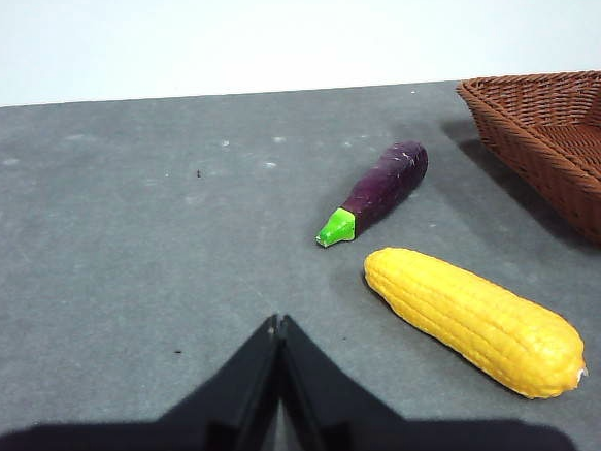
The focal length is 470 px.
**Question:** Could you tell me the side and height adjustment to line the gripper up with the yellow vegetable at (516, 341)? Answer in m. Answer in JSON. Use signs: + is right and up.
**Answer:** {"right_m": 0.117, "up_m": -0.058}

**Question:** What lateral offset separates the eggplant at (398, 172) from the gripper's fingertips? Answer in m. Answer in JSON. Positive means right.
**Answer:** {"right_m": 0.102}

